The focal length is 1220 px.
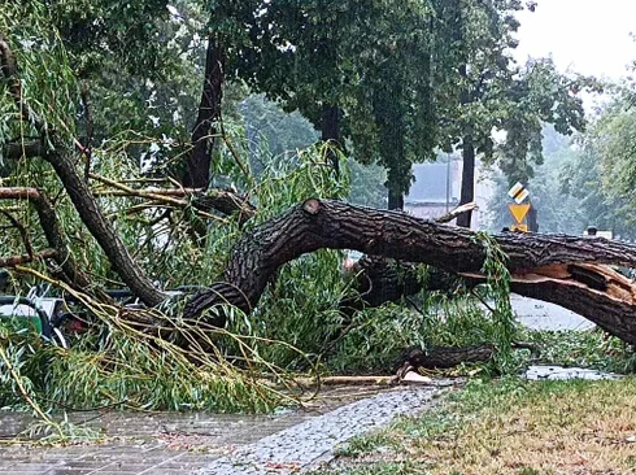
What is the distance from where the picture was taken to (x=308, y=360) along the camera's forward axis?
11.6 meters

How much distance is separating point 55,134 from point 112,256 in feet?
4.12

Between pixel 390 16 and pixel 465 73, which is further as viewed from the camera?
pixel 465 73

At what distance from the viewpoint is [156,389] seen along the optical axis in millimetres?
9846

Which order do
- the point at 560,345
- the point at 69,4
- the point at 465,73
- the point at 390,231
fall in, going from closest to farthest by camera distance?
1. the point at 390,231
2. the point at 560,345
3. the point at 69,4
4. the point at 465,73

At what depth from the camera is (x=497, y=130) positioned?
38378 mm

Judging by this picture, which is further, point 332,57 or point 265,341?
point 332,57

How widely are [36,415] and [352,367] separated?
3.85m

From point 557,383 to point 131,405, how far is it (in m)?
3.52

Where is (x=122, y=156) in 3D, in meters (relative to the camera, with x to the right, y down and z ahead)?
(-2.09, -0.88, 13.32)

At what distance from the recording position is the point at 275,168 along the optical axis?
1315 cm

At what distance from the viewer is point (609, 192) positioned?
3810 cm

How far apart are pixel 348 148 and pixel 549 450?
26367mm

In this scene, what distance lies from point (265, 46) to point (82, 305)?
56.8ft

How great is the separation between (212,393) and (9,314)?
2.11 metres

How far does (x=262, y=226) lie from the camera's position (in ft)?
38.4

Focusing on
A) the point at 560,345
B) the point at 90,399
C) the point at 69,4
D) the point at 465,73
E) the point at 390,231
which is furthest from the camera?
the point at 465,73

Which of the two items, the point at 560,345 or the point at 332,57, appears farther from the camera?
the point at 332,57

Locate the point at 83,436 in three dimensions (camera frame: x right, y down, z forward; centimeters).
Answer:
(-154, 131, 830)

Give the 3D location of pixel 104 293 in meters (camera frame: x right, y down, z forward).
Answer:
(-1.86, 0.49, 10.94)

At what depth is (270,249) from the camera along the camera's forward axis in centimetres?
1148

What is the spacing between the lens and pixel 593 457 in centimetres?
666

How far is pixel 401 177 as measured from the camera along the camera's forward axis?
1246 inches
